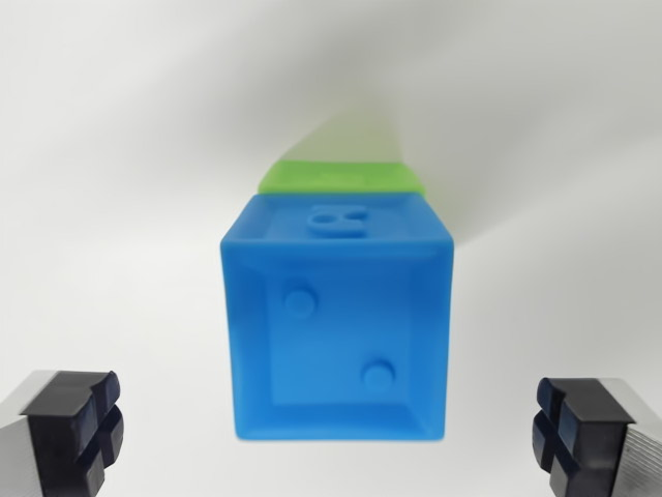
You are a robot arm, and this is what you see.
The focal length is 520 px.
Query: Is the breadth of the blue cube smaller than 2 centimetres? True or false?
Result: false
